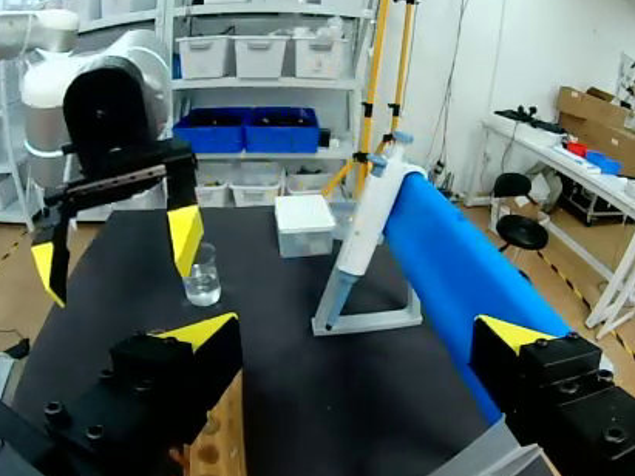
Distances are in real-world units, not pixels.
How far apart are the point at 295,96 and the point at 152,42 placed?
1.993m

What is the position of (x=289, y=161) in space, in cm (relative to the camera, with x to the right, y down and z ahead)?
(-20.6, -54.6, 230.0)

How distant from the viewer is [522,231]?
1519mm

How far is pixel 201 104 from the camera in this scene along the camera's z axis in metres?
2.117

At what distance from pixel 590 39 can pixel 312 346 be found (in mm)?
3874

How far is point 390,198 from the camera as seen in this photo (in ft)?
0.943

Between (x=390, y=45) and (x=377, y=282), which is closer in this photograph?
(x=377, y=282)

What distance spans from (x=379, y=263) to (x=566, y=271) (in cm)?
197.2

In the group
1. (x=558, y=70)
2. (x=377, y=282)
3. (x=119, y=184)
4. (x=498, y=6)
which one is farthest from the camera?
(x=558, y=70)

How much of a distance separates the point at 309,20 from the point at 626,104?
386.4 centimetres

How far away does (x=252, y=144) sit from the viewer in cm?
174.8

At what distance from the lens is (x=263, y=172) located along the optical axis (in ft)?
7.072

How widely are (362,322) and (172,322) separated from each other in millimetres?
291

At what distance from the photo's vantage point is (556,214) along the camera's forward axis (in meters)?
2.472

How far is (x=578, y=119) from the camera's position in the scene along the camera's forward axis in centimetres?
221.3

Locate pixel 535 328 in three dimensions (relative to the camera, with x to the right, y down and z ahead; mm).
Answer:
(105, 48, 131)

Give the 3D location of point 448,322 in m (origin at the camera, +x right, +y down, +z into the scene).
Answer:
(0.083, 0.056, 0.194)

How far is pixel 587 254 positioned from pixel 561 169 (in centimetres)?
64.0

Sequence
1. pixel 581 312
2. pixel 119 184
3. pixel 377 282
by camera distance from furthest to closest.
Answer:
1. pixel 581 312
2. pixel 377 282
3. pixel 119 184

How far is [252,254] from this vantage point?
0.619 m

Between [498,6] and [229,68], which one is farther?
[498,6]

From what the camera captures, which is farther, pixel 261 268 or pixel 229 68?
pixel 229 68

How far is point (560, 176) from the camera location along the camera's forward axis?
2495 mm
